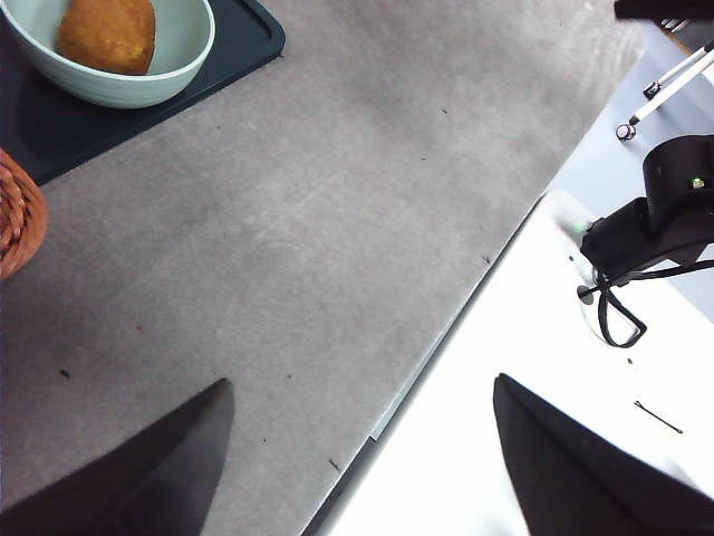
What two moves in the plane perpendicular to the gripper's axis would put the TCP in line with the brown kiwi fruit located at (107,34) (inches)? 6.2 to the left and 3.8 up
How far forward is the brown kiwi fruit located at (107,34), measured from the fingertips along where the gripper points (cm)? 23.6
